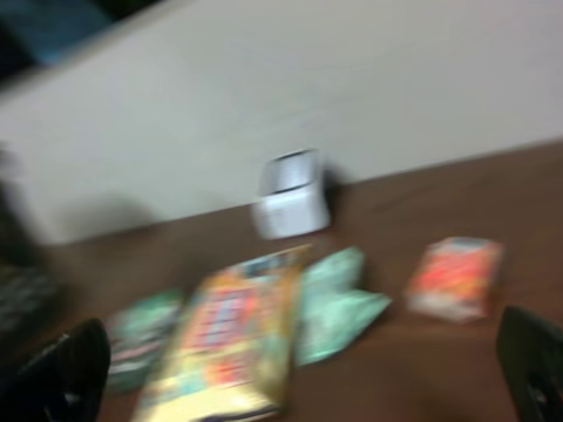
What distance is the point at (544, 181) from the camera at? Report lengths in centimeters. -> approximately 42.6cm
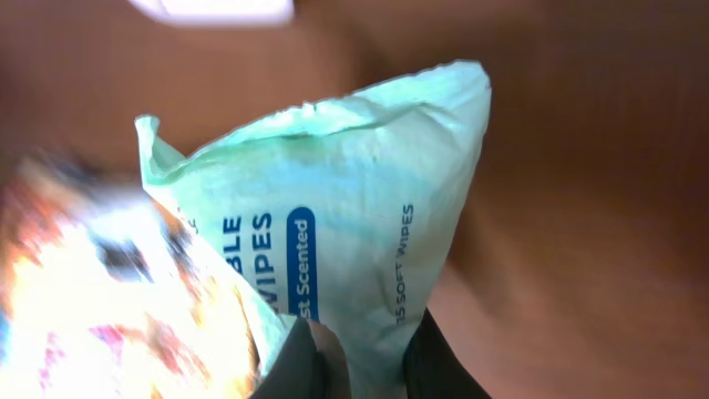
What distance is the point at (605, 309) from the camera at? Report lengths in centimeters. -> approximately 15.6cm
